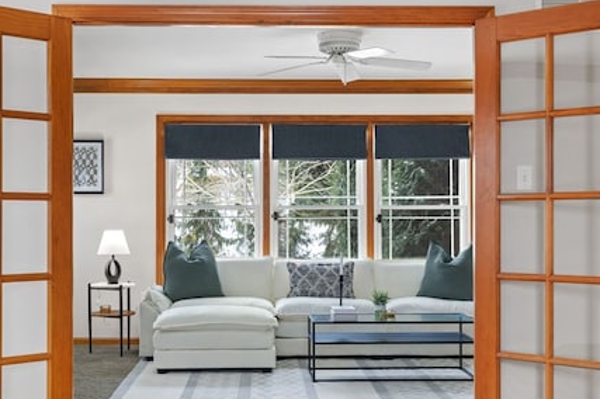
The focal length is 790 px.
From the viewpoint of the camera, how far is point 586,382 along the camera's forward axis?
130 inches

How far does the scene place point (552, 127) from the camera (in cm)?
342

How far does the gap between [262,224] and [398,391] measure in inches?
113

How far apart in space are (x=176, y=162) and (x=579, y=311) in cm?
516

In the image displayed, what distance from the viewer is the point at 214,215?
7888 millimetres

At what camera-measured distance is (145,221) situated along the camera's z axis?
7.72 m

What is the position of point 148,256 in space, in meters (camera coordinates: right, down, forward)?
(-1.48, 0.56, 7.69)

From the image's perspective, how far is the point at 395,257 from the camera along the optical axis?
26.3 feet

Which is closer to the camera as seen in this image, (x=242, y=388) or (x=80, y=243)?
(x=242, y=388)

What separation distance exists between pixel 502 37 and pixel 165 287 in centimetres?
438

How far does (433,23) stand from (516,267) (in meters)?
1.19

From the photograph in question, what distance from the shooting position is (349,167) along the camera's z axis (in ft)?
26.4

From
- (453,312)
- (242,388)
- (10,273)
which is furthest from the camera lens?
(453,312)

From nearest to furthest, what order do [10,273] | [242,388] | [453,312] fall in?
[10,273], [242,388], [453,312]

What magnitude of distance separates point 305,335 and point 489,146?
141 inches

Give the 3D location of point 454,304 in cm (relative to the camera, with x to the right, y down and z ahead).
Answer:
(134, 91, 691)

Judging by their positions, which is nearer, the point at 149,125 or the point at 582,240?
the point at 582,240

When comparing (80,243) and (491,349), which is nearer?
(491,349)

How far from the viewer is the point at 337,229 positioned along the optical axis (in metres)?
8.00

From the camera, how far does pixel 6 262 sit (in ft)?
10.9

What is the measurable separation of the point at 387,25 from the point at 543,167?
973mm

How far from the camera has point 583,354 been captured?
3326 mm

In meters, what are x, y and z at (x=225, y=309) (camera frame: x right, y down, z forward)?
(-0.59, 0.88, 6.28)
